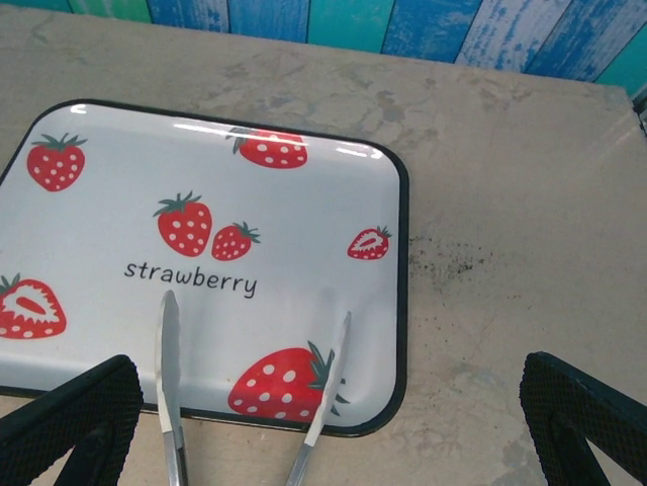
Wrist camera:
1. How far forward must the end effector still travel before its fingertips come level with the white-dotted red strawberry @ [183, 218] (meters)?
0.250 m
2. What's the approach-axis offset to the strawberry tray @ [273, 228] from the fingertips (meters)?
0.251 m
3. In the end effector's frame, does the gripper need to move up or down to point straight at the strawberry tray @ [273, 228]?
Down
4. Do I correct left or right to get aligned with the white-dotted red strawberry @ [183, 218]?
Left
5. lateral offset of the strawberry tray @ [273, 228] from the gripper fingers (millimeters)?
Left: 50 mm
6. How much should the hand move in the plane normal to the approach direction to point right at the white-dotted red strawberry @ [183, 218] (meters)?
Left: 0.130 m; down: 0.073 m
